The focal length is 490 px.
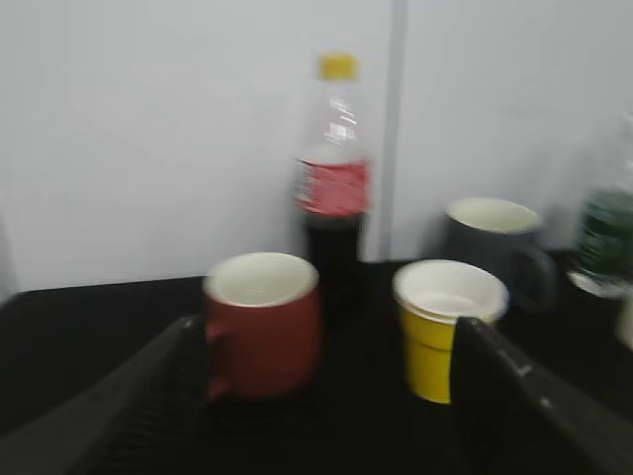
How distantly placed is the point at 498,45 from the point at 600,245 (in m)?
0.213

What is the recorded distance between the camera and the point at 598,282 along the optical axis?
46.0 centimetres

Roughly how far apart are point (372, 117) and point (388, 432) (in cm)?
29.8

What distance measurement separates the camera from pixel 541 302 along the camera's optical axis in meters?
0.448

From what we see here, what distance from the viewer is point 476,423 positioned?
0.092 m

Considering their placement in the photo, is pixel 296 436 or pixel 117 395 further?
pixel 296 436

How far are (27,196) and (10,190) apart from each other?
0.016 metres

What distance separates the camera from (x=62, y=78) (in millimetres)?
450

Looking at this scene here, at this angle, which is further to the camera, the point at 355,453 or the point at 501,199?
the point at 501,199

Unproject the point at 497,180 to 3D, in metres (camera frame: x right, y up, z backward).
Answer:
(0.198, 0.045, -0.536)

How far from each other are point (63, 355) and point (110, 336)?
38 millimetres

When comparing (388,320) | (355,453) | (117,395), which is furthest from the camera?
(388,320)

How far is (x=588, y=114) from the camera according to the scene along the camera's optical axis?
51.7cm

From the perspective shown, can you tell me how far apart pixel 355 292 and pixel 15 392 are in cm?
29.1

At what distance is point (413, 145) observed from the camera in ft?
1.668

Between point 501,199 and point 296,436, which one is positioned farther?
point 501,199

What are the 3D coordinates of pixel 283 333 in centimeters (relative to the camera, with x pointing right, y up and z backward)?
(-2.3, -7.8, -33.6)

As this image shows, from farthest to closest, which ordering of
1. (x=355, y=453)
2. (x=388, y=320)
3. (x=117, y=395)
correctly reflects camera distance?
(x=388, y=320)
(x=355, y=453)
(x=117, y=395)

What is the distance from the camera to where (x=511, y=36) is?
0.475 meters

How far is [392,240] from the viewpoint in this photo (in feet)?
1.803

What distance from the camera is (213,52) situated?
45.3cm

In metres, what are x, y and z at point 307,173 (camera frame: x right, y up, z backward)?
(-0.008, 0.040, -0.411)

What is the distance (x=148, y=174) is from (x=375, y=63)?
250 mm
